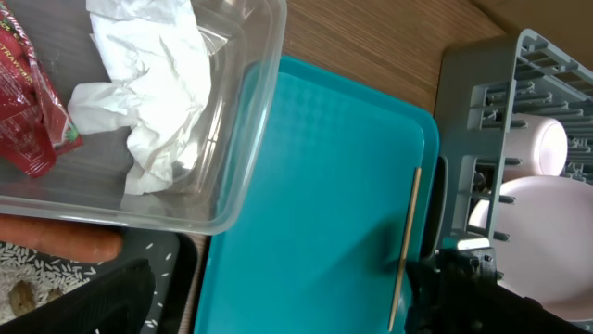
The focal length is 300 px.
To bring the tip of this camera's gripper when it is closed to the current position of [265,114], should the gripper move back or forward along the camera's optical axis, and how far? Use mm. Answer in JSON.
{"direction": "forward", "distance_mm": 120}

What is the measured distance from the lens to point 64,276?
0.812ft

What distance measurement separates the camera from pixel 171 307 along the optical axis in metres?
0.289

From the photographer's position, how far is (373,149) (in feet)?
1.313

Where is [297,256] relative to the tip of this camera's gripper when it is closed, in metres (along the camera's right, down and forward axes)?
(0.002, 0.071, 0.261)

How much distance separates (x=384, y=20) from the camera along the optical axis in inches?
15.61

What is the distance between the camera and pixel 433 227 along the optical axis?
43.0 cm

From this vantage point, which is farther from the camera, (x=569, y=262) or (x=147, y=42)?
(x=569, y=262)

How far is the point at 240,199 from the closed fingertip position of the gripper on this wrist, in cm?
12.3

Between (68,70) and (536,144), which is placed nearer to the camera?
(68,70)

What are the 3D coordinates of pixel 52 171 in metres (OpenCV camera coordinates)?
(-0.197, 0.002, 0.239)

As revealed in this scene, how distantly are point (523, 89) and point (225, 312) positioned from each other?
0.519 m

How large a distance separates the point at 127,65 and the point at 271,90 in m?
0.125

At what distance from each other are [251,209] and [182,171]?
0.084m

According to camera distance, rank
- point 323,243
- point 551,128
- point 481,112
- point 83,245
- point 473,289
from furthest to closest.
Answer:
1. point 551,128
2. point 481,112
3. point 323,243
4. point 83,245
5. point 473,289

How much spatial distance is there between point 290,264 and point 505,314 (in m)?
0.302

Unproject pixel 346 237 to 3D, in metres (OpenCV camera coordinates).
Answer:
(0.064, 0.090, 0.389)

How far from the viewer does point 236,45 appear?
301mm

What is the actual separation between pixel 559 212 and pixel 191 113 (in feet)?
1.580

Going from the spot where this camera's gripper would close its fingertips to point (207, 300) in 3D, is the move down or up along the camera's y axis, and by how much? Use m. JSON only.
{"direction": "down", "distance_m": 0.100}

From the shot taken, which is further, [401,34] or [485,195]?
[401,34]

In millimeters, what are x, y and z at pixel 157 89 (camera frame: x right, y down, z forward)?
(-116, -65, 247)

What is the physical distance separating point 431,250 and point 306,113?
268mm

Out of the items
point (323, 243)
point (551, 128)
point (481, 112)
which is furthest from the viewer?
point (551, 128)

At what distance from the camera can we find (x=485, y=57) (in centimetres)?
40.1

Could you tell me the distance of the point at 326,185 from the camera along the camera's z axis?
36.9 centimetres

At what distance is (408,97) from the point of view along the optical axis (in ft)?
1.403
